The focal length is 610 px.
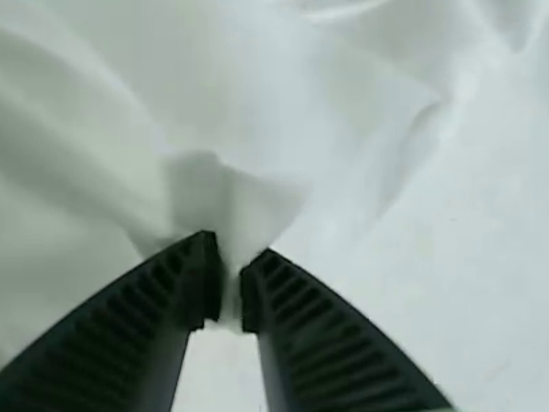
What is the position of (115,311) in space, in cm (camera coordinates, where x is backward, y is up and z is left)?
(-10.6, -1.8, 2.8)

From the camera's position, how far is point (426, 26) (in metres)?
0.147

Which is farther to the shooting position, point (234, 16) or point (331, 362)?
point (234, 16)

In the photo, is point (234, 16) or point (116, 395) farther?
point (234, 16)

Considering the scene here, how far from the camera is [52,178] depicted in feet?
0.442

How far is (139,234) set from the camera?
14.1 cm

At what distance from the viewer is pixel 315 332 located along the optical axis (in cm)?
10.2

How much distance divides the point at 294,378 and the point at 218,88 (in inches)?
2.93

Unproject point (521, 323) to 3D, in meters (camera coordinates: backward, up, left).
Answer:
(-0.167, -0.031, -0.065)

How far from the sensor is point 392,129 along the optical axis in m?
0.151

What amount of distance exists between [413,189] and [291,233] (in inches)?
1.29

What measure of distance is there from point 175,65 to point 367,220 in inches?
2.39

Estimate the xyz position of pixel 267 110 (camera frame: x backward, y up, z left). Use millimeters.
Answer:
(-144, 23, 2)

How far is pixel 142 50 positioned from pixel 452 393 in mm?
119

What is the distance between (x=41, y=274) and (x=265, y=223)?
0.175ft

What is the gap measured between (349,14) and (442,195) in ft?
0.168

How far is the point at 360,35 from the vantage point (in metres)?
0.145

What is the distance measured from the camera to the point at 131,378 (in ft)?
0.299

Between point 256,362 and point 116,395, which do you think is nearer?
point 116,395

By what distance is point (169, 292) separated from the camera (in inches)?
4.50

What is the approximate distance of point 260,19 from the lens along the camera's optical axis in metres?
0.140
